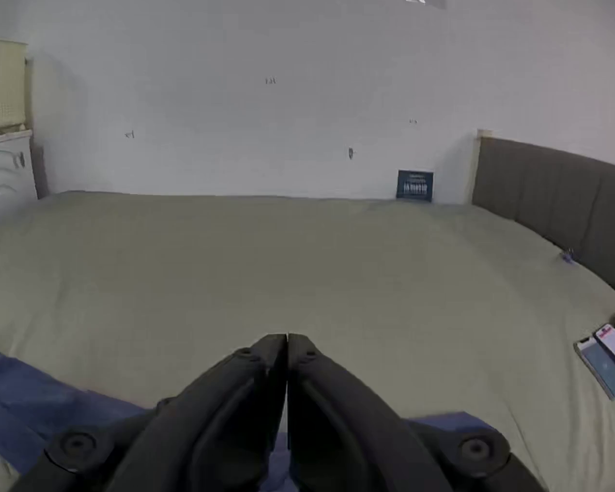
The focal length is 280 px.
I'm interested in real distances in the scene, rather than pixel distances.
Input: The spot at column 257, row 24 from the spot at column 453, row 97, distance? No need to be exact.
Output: roughly 90 cm
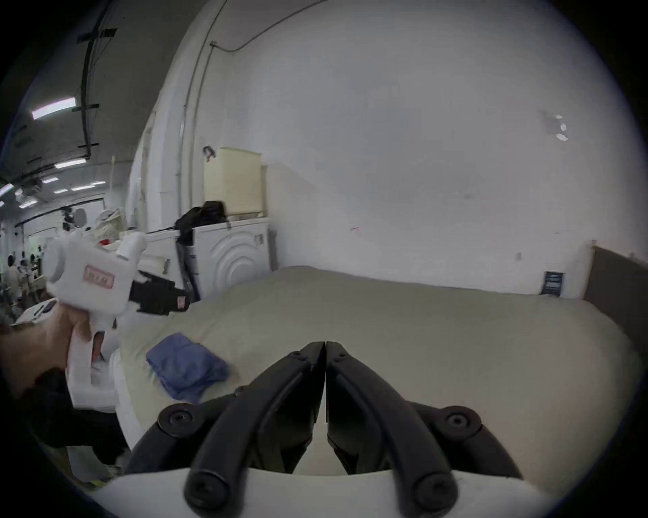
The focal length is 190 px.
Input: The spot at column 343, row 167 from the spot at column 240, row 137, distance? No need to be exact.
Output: roughly 110 cm
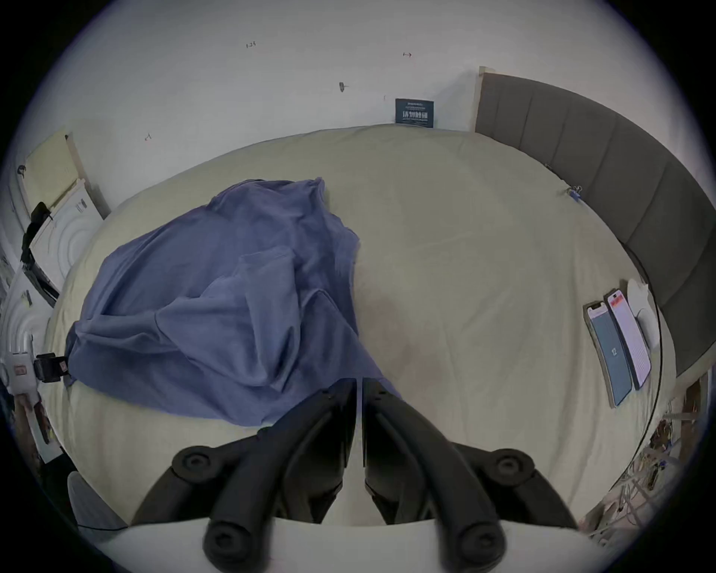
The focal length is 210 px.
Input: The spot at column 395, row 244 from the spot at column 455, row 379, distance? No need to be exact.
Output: roughly 16 cm
